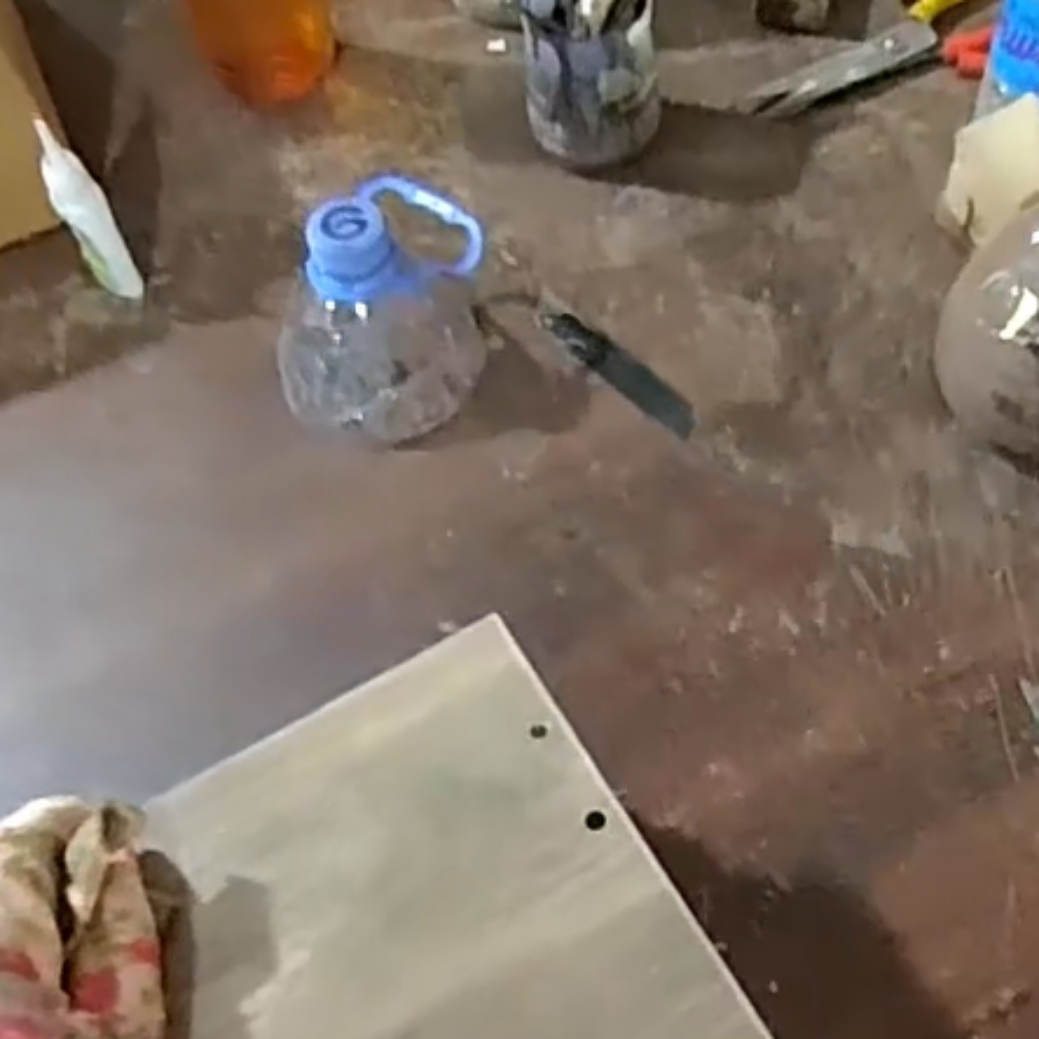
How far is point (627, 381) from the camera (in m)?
0.58
